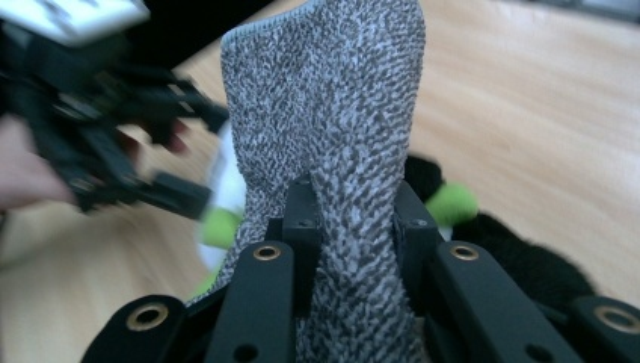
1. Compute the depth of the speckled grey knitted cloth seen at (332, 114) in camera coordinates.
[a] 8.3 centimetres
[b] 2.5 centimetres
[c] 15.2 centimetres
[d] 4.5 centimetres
a
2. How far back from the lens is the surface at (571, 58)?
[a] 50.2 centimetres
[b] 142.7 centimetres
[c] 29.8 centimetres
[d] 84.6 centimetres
c
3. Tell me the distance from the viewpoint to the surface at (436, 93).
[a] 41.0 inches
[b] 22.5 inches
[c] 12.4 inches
c
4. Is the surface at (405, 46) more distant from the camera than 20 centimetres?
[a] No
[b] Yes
a
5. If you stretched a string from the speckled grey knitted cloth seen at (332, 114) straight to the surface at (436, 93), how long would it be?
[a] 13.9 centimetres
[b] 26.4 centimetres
b
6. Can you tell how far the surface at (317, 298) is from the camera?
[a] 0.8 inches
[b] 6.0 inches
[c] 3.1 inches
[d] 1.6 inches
c
